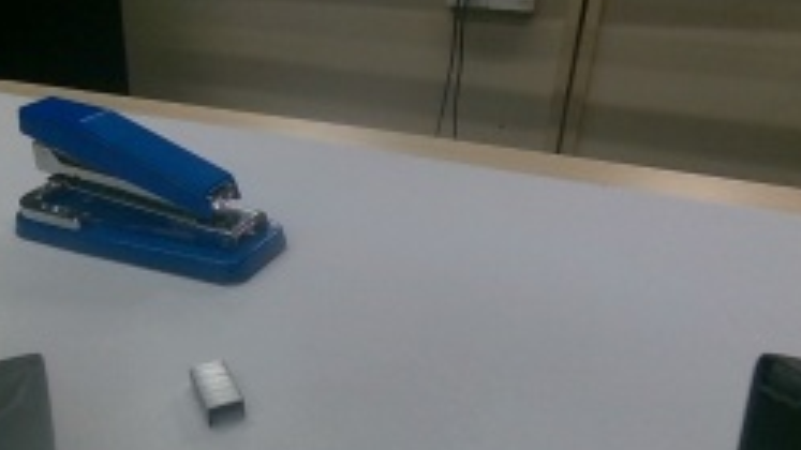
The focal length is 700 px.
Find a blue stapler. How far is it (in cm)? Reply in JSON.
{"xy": [130, 204], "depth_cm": 32.3}
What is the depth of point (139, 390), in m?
0.24
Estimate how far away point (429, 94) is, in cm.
149.1
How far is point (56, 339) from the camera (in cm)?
27.0
